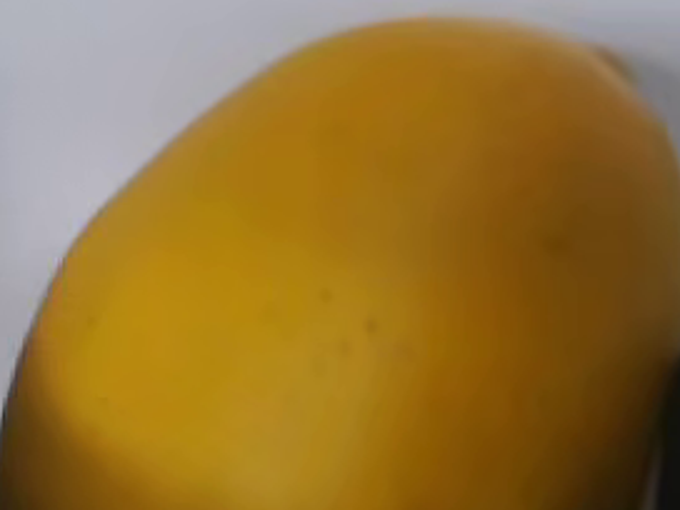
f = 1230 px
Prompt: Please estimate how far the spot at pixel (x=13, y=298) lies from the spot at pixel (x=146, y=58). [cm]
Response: 3.8 cm

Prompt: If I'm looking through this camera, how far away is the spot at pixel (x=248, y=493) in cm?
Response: 9.4 cm

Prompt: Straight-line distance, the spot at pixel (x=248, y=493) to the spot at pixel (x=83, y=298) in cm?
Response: 2.4 cm

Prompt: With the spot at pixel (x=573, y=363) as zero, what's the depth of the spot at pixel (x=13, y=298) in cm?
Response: 6.9 cm

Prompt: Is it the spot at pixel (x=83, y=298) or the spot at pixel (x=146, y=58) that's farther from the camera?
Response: the spot at pixel (x=146, y=58)

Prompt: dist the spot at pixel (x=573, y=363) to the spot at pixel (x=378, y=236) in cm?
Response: 1.9 cm

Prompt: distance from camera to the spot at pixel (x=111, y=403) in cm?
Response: 9.9 cm

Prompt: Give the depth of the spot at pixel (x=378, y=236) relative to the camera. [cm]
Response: 9.9 cm

